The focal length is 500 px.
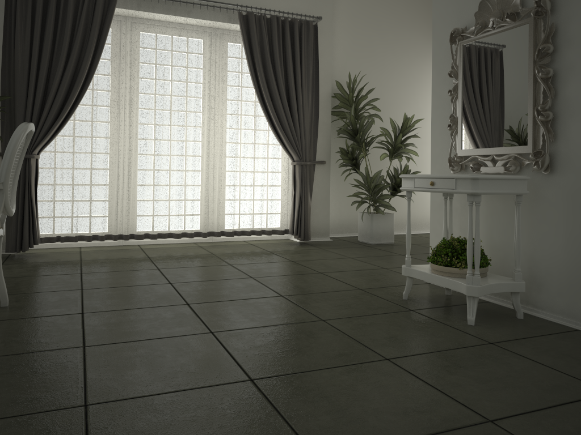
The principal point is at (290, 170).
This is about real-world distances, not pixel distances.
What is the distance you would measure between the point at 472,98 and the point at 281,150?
2.86m

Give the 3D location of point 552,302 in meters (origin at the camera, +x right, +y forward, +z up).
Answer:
(1.46, 2.80, -0.74)

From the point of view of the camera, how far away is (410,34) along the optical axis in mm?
6995

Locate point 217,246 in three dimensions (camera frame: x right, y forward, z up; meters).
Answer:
(-0.81, 5.50, -0.84)

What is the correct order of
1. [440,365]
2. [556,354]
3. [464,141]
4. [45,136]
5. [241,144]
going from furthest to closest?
1. [241,144]
2. [45,136]
3. [464,141]
4. [556,354]
5. [440,365]

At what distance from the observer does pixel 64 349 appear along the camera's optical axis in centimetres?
222

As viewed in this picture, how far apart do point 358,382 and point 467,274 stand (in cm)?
109

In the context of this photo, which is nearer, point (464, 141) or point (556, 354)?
point (556, 354)

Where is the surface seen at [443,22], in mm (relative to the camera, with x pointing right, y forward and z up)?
(1125, 3685, 1090)

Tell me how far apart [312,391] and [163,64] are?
4.22 m

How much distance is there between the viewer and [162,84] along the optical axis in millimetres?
5279

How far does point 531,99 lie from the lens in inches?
113

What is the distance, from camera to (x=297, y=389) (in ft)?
6.01

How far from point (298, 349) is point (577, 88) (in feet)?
6.56

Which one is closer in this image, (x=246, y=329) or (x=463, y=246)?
(x=246, y=329)

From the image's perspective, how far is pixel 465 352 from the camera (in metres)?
2.26

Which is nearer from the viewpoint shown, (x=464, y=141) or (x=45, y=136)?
(x=464, y=141)

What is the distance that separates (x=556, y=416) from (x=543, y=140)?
167cm

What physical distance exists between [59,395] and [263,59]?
4.38 m

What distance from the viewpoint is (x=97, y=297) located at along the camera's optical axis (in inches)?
124

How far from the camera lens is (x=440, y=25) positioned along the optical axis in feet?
12.2

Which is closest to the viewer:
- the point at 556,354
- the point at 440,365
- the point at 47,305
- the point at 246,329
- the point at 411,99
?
the point at 440,365

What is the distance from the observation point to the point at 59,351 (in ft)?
7.18
